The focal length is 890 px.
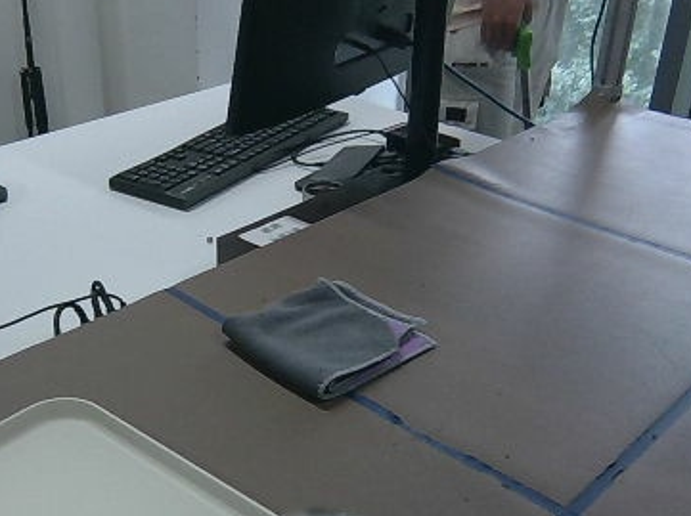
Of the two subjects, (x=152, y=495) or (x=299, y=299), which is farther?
(x=299, y=299)

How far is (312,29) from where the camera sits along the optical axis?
1.056 m

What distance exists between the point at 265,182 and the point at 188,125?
28.1 centimetres

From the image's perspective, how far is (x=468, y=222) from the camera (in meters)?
0.942

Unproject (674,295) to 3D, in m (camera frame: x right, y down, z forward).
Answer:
(0.292, 0.034, 0.825)

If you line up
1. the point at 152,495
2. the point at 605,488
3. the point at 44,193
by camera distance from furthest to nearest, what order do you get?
the point at 44,193, the point at 605,488, the point at 152,495

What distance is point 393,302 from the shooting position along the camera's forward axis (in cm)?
78.9

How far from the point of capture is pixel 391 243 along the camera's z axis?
893 mm

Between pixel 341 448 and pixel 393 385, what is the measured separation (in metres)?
0.088

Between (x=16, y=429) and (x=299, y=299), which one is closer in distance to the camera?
(x=16, y=429)

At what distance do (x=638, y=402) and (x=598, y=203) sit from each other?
0.372 meters

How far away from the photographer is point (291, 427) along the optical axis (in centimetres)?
62.3

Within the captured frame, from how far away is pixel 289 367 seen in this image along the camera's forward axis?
0.665 metres

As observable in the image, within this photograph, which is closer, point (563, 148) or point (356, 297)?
point (356, 297)

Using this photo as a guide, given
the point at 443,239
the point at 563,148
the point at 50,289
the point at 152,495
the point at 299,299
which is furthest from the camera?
the point at 563,148

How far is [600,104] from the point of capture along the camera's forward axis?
4.311 ft

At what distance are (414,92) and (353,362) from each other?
2.020 feet

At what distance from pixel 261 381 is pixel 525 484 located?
0.679 ft

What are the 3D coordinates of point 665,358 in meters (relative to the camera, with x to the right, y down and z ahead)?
(0.252, 0.081, 0.730)

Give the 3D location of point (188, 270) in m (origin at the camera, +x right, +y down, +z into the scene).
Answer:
(-0.187, 0.015, 1.047)

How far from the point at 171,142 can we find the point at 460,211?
632 mm

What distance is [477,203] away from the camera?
988mm

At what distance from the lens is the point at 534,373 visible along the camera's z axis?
2.297 feet
